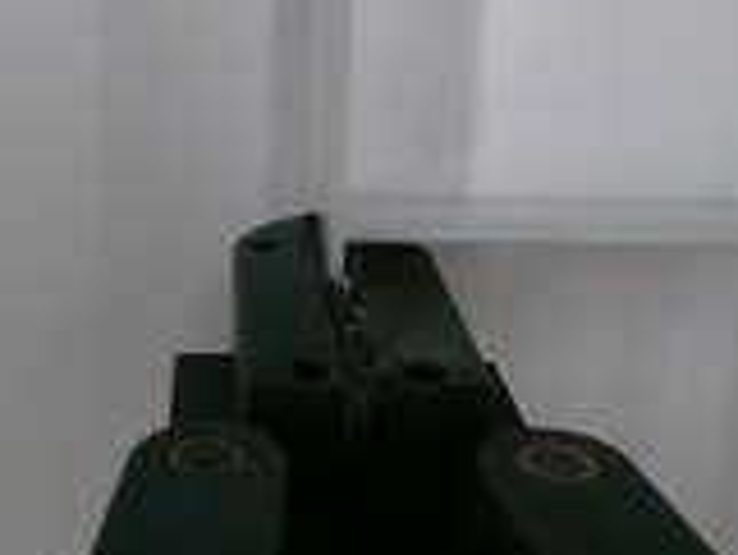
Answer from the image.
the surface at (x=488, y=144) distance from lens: 17.7 centimeters
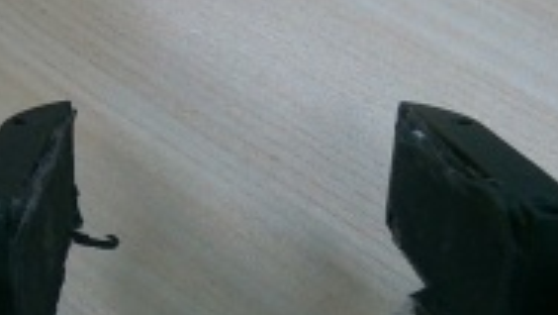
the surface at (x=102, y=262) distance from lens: 12.0 centimeters
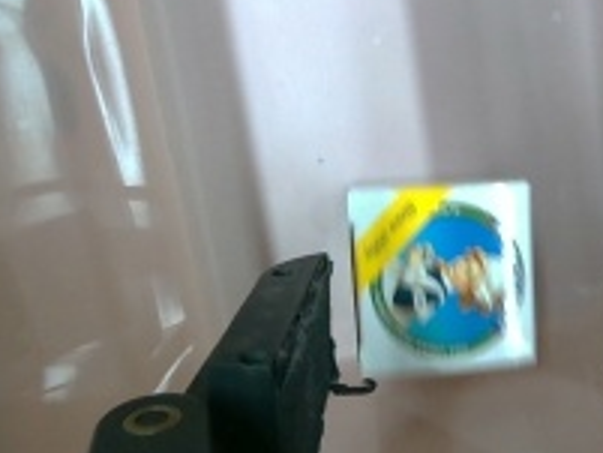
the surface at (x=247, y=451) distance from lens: 7.6 centimeters
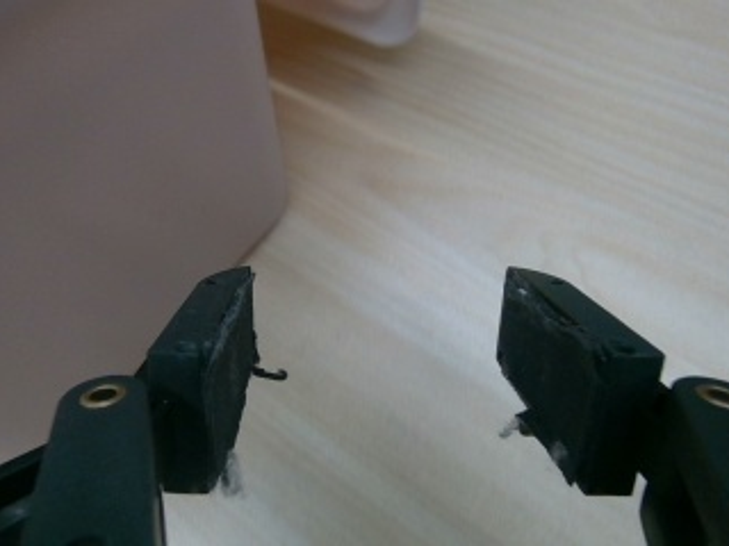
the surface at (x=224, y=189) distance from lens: 15.7 centimeters
